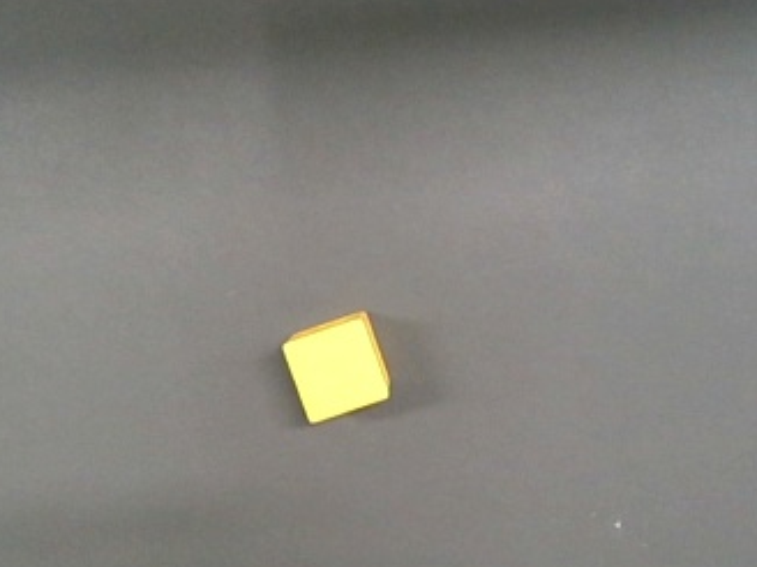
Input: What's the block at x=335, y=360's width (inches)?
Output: My estimate is 2.1 in.
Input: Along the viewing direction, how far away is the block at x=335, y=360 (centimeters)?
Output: Roughly 51.8 cm.
